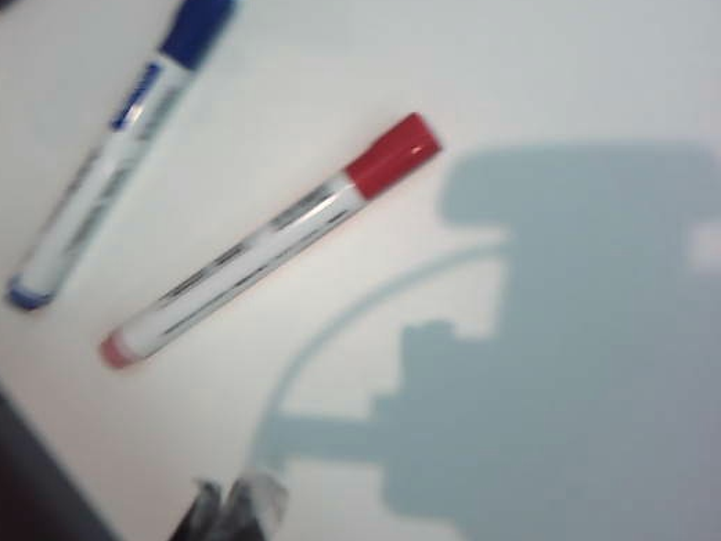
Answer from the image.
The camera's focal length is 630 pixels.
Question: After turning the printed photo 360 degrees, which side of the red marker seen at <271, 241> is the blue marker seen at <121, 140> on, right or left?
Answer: left

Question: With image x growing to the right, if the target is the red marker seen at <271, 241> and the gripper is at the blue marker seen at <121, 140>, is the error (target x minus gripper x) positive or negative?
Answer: positive

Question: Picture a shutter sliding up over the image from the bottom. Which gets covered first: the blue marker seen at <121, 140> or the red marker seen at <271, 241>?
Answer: the red marker

